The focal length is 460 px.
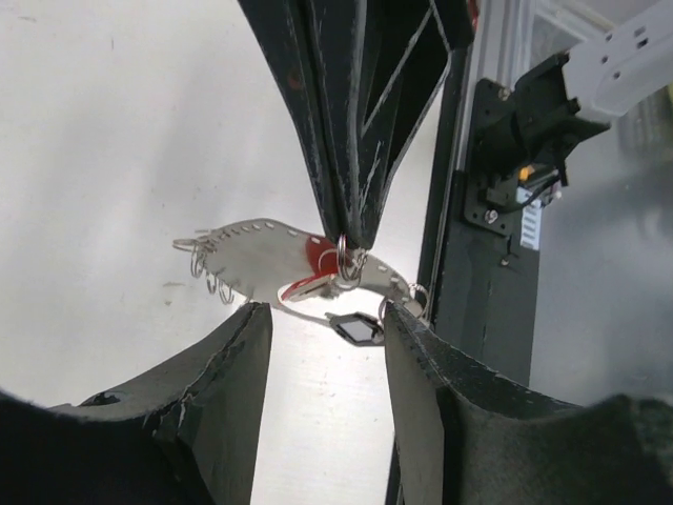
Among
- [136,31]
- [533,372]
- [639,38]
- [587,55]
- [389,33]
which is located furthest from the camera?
[533,372]

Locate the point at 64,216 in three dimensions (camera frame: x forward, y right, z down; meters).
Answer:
(0.371, -0.224, -0.030)

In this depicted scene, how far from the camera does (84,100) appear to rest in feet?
1.304

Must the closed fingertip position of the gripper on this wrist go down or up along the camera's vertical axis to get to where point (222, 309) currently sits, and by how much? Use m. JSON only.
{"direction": "down", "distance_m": 0.031}

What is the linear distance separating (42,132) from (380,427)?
396 mm

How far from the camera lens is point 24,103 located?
0.379 meters

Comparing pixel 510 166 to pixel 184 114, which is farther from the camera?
pixel 510 166

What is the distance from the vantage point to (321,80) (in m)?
0.134

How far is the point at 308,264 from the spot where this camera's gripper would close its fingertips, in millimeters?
37

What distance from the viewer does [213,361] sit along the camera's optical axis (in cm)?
9.2

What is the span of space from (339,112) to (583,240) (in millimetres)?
546

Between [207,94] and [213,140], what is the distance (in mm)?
48

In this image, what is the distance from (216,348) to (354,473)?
1.184 ft

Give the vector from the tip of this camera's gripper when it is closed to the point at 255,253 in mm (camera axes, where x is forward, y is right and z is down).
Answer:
(51, -32, -20)

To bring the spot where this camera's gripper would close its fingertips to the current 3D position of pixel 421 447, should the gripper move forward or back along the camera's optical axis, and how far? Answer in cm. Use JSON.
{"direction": "back", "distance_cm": 6.1}

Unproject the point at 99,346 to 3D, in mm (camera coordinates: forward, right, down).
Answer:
(359, -189, 75)

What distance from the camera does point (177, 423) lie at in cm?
6.1

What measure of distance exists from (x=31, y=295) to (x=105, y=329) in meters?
0.061

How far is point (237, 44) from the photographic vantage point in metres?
0.463

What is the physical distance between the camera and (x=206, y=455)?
0.246 feet

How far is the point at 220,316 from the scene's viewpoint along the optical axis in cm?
39.8

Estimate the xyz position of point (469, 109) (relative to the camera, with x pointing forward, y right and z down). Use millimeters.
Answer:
(559, 162, -174)

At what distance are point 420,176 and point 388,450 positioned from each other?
28.6cm

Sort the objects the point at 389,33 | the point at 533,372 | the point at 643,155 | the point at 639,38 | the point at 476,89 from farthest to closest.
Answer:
the point at 643,155
the point at 476,89
the point at 533,372
the point at 639,38
the point at 389,33

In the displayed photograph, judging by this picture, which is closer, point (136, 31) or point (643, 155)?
point (136, 31)

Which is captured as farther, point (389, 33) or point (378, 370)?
point (378, 370)

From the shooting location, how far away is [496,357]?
49.4 cm
